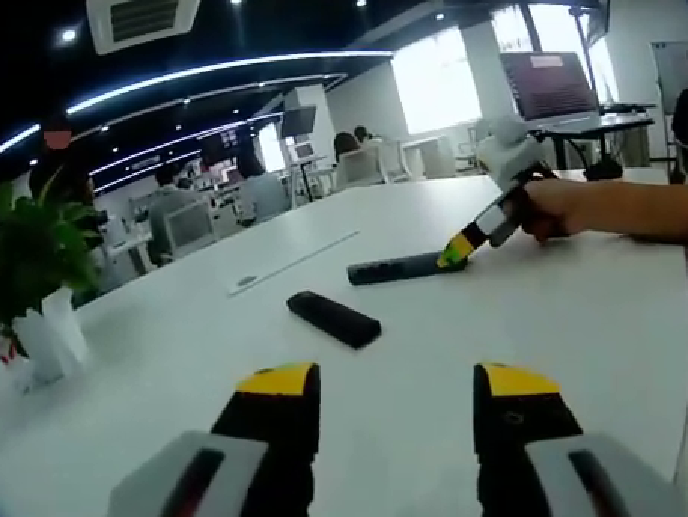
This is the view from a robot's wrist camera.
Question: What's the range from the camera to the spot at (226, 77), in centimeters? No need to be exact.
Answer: Close to 444 centimeters.

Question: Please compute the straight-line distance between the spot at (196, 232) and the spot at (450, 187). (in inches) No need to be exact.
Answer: The distance is about 89 inches.

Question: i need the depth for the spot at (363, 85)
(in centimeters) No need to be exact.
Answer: About 562 centimeters from the camera.

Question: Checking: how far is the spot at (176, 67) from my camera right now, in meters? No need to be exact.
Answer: 3.22 meters.

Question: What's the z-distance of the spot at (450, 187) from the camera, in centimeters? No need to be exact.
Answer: Close to 81 centimeters.

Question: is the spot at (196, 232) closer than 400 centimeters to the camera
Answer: yes

